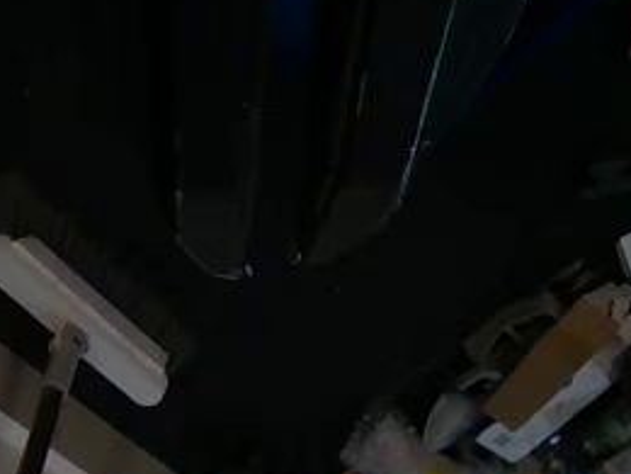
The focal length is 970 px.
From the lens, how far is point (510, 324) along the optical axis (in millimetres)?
925

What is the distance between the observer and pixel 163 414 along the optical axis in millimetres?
959

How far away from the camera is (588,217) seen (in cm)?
90.1

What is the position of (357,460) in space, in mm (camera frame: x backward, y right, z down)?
(-960, 41, 219)

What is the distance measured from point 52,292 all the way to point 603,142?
1.547 ft

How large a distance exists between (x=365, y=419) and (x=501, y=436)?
13.0 centimetres

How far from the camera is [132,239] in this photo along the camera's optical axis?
86.9 centimetres

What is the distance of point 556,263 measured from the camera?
920 mm

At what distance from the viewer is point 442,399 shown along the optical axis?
0.97 m

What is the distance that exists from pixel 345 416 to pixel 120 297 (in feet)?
0.88

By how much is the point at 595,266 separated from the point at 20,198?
1.687 feet

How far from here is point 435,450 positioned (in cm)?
98.0

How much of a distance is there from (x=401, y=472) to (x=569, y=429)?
16.9cm

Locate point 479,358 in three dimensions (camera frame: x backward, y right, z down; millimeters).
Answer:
(-935, 151, 114)

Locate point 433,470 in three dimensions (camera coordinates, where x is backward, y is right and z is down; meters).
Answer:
(-0.935, 0.111, 0.222)

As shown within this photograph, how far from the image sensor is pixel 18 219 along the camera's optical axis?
81.0cm

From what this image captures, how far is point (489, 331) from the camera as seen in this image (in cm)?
93.1
